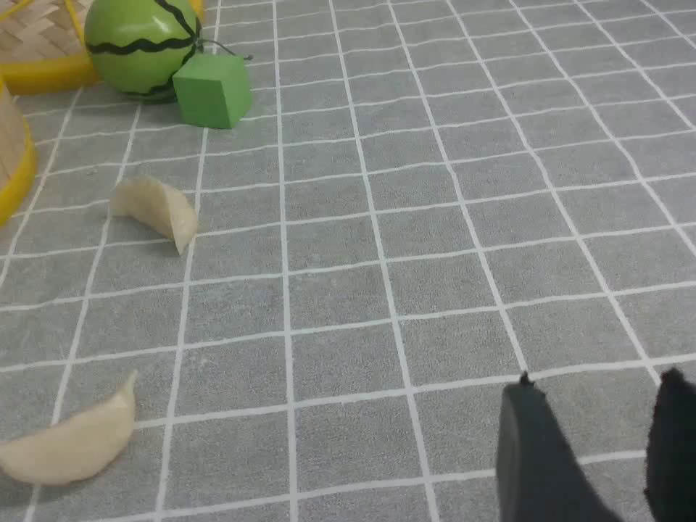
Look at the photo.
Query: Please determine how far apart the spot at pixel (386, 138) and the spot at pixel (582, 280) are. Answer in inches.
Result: 6.1
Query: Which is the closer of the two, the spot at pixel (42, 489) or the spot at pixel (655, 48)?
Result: spot at pixel (42, 489)
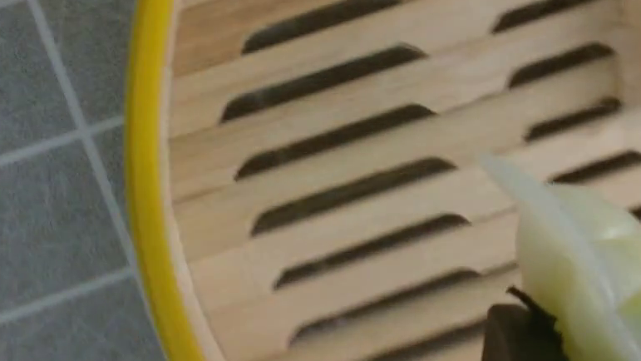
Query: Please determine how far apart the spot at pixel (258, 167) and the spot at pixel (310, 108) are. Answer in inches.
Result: 0.8
